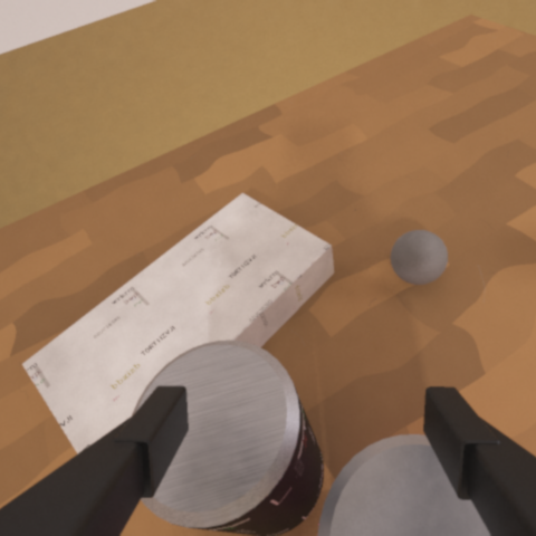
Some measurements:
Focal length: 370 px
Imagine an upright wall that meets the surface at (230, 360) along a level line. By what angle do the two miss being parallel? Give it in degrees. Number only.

90

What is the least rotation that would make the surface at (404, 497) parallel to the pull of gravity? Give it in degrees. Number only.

90

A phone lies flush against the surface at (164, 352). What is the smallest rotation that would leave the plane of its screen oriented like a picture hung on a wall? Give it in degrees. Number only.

90

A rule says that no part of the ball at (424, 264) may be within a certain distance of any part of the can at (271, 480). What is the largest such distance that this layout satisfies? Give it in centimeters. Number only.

12.8

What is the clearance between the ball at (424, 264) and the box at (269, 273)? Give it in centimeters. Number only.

4.6

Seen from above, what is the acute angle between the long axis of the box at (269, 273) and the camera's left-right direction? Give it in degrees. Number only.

44

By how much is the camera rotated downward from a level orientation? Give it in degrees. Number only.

51

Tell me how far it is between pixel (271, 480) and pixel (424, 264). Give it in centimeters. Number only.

19.1

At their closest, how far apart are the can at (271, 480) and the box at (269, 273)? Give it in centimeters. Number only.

3.3

